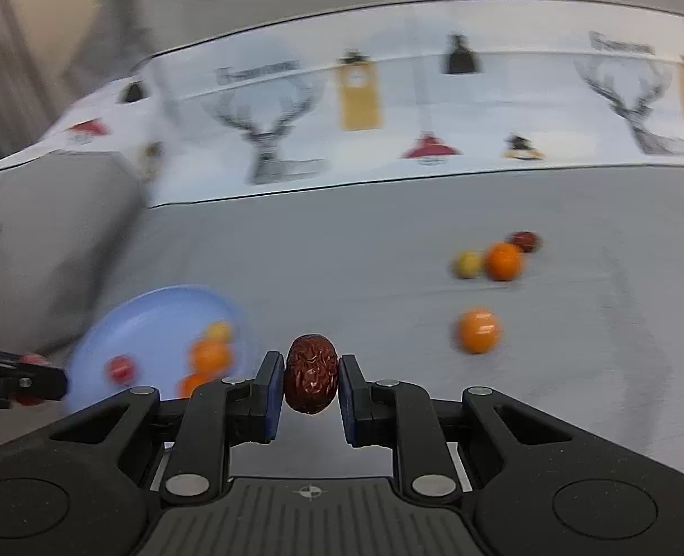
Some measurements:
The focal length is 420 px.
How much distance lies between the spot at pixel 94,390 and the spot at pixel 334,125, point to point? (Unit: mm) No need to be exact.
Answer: 506mm.
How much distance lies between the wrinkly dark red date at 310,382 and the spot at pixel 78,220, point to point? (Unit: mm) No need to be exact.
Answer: 444mm.
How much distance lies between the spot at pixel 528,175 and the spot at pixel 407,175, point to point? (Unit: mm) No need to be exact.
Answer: 168mm.
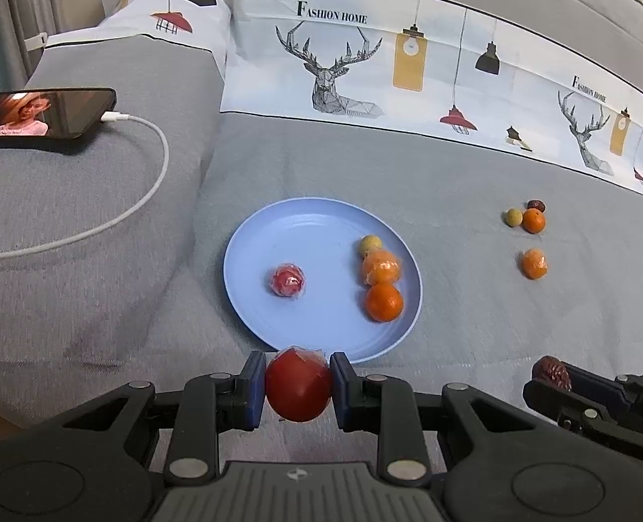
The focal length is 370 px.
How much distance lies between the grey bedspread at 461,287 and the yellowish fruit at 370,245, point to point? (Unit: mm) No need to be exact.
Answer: 122mm.
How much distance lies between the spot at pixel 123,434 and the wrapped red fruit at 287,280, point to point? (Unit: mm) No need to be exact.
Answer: 283mm.
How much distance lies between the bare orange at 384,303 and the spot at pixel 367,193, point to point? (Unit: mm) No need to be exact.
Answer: 185mm.
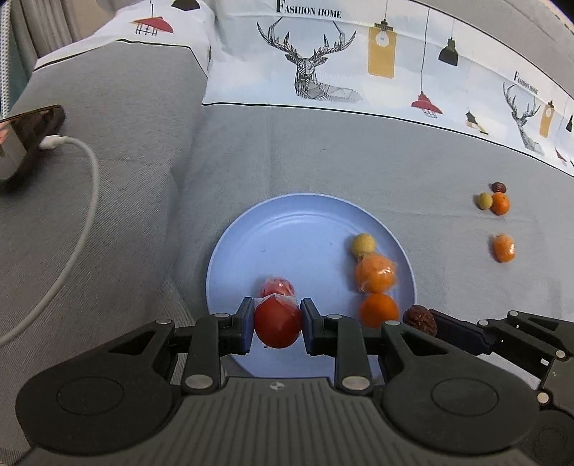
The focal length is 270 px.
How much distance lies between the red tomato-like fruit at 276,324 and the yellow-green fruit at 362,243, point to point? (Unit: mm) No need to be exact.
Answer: 163mm.
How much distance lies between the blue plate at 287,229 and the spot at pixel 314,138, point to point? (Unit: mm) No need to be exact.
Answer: 172mm.
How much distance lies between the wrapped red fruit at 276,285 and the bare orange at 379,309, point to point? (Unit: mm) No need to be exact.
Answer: 96mm.
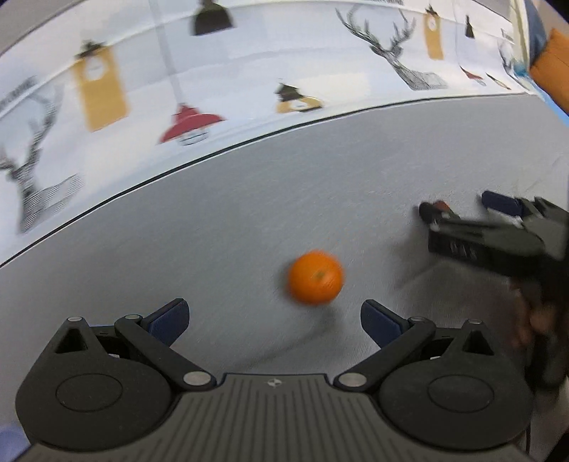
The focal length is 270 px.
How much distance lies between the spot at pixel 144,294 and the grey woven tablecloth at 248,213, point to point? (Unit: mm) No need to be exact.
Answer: 110mm.
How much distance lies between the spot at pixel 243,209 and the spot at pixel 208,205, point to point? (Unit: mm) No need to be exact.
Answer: 32mm.
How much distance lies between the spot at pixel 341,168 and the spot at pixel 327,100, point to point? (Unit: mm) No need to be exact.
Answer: 128mm.
